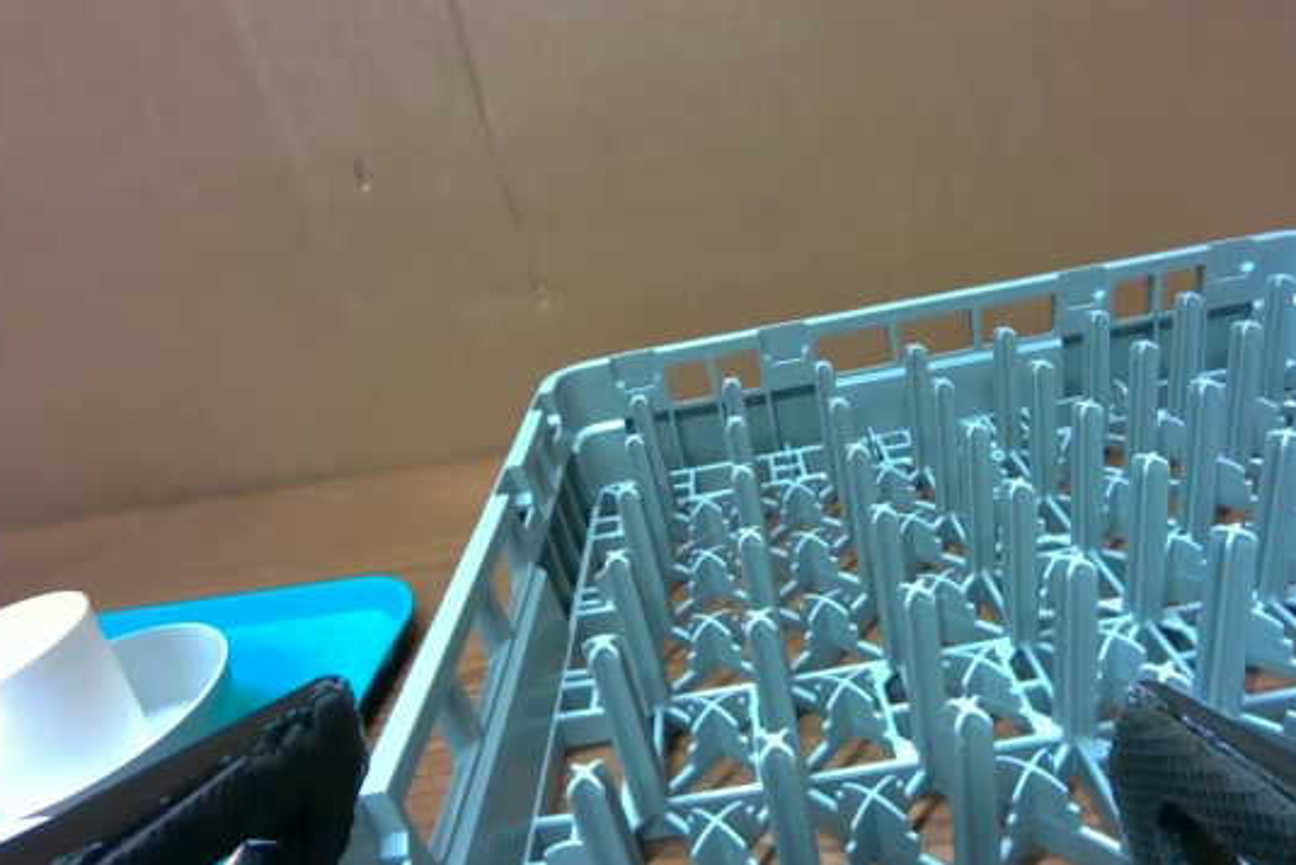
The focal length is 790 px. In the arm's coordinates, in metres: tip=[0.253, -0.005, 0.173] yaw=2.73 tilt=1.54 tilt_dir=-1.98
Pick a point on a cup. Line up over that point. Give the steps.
Cup: pixel (25, 691)
Where the gripper would land: below the image
Gap right in the image ≈ -0.308 m
Gap up in the image ≈ 0.164 m
Image right, in the arm's axes = (cos(yaw), sin(yaw)) = (cos(2.73), sin(2.73)) = (-0.916, 0.400)
Image up, in the arm's axes = (-sin(yaw), cos(yaw)) = (-0.400, -0.916)
Move = gap right × image right + gap up × image up = -0.308 × (-0.916, 0.400) + 0.164 × (-0.400, -0.916) = (0.217, -0.273) m
New position = tip + move = (0.253, -0.005) + (0.217, -0.273) = (0.470, -0.278) m
Distance to move = √(0.217² + (-0.273)²) = 0.349 m
Lined up already (within 0.02 m)? 0.349 ≥ 0.02, so no
